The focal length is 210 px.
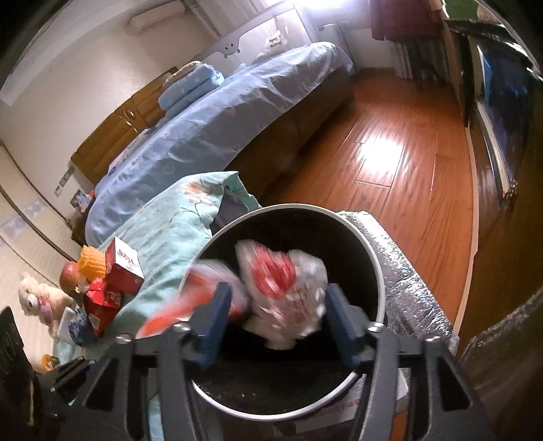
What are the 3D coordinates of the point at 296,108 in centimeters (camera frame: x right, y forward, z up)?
(10.3, 90.9, 61.8)

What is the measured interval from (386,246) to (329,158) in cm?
70.2

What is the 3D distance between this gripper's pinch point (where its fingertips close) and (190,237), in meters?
0.181

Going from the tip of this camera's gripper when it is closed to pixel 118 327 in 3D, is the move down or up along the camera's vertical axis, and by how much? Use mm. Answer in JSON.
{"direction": "down", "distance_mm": 86}

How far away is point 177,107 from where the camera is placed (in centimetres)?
136.5

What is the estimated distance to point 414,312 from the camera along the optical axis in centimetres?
29.7

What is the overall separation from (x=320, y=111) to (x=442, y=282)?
1068 mm

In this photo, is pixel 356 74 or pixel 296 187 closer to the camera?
pixel 296 187

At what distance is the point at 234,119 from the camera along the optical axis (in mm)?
679

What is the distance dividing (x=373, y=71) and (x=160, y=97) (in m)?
2.094

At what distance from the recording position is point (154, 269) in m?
0.224

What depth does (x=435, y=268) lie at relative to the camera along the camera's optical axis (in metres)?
0.492

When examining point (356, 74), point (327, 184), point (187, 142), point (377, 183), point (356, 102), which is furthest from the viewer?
point (356, 74)

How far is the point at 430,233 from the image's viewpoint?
0.558 metres

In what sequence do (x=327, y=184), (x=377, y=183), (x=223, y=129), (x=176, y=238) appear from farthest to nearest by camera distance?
(x=327, y=184) → (x=377, y=183) → (x=223, y=129) → (x=176, y=238)

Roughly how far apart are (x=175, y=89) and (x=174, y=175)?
1261 millimetres

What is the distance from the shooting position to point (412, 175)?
712 millimetres

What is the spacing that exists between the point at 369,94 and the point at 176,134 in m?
1.479

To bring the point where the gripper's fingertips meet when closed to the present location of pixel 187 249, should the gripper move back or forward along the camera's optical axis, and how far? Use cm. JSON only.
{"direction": "forward", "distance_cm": 12.0}

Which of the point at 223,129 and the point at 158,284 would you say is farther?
the point at 223,129

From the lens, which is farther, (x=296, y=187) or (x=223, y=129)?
(x=296, y=187)

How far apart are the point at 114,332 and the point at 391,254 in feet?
1.668

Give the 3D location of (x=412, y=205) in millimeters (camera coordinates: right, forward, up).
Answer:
(503, 648, 102)

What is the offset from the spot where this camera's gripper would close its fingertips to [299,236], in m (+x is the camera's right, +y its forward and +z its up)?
(0.025, 0.101, 0.032)

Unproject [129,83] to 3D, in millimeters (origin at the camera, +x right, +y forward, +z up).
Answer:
(-1816, 1596, 1857)

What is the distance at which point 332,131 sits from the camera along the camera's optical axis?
1.123 metres

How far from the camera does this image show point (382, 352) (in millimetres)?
62
